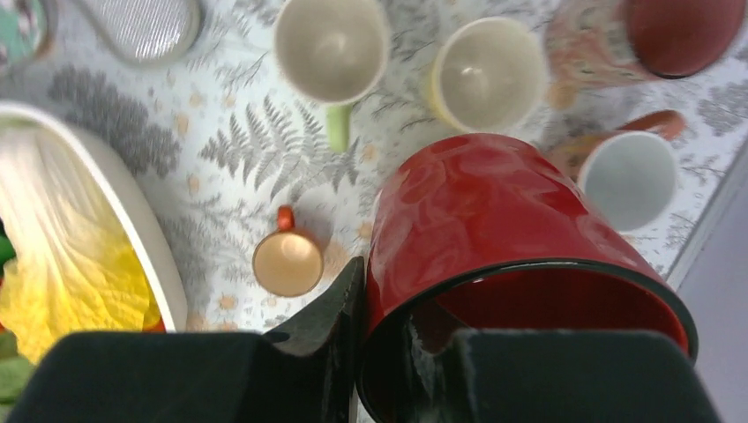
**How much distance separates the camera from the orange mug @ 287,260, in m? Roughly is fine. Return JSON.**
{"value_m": 0.35}

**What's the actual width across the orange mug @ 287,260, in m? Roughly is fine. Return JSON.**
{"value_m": 0.06}

